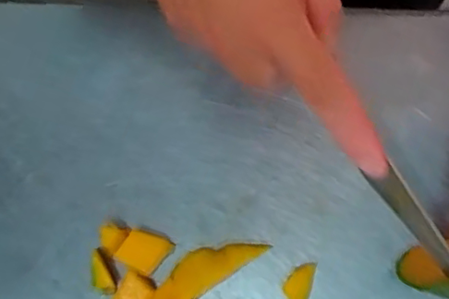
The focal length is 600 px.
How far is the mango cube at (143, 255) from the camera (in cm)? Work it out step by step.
Edges: (154, 233), (130, 269)
Physical span ≈ 2.4 cm
Apparent span = √((154 - 130)² + (269 - 233)²) = 43 px
Depth = focal length · physical span / apparent span = 600 · 2.4 / 43 = 33.5 cm
